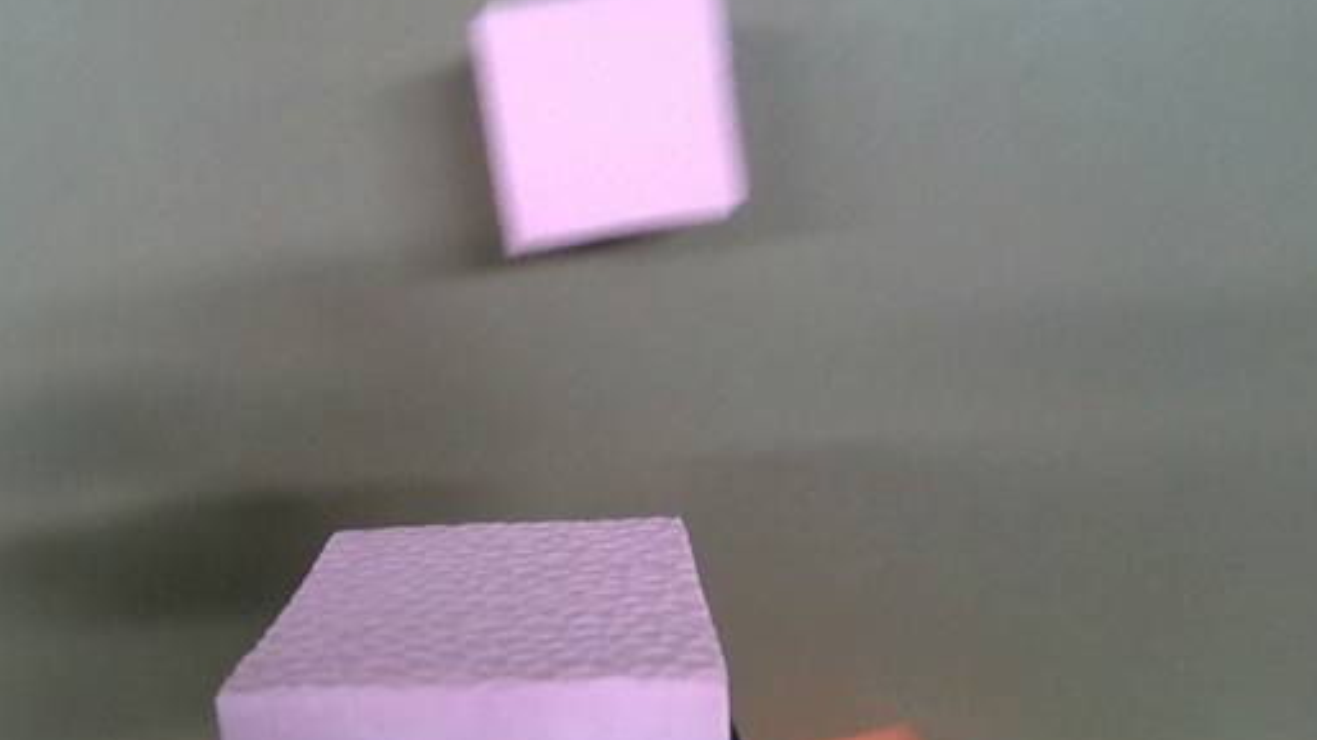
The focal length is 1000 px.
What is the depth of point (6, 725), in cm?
34.5
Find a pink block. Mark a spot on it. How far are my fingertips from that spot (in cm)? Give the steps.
Where the fingertips would meet: pixel (509, 733), depth ≈ 16.4 cm
Pink block: pixel (605, 80), depth ≈ 24.2 cm
Ahead = object depth - fingertip depth = 24.2 - 16.4 = 7.8 cm
Right of the fingertips ≈ 1.8 cm
Down from the fingertips ≈ -13.1 cm
Total distance = sqrt(ahead^2 + right^2 + down^2) = sqrt(7.8^2 + 1.8^2 + (-13.1)^2) = 15.4 cm
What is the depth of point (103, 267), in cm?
31.2
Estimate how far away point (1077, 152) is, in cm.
31.4
